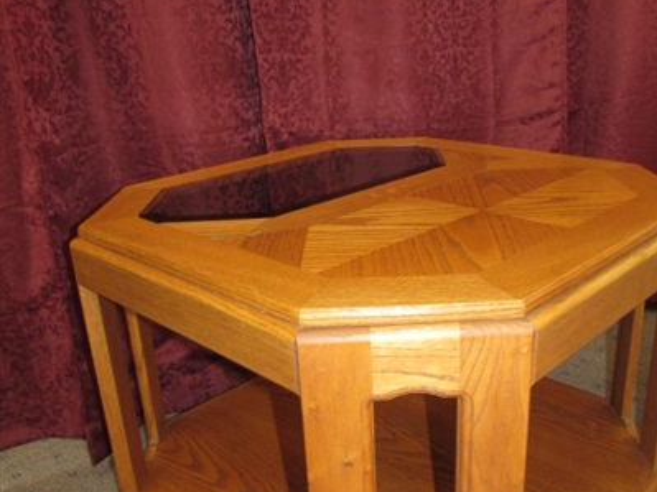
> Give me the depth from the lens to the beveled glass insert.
4.4 feet.
